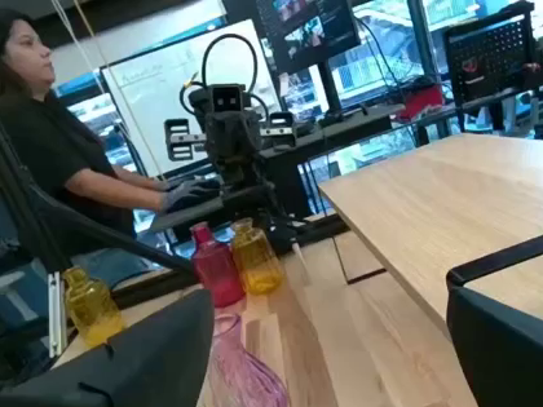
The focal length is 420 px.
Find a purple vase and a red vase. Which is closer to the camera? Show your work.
Purple vase: at (254, 383), depth ≈ 43.1 cm
Red vase: at (213, 262), depth ≈ 63.8 cm
Compare the depths: 43.1 < 63.8
Closer to the camera: purple vase
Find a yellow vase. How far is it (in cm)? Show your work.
Location: (256, 260)
Endpoints: (241, 219), (268, 292)
Apparent size = √((268 − 241)² + (292 − 219)²) = 78 px
Real size ≈ 12.6 cm
Distance = focal length × real size / apparent size = 420 × 12.6 / 78 = 67.8 cm
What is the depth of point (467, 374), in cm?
9.7
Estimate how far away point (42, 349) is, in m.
0.791
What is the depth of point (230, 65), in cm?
309.4
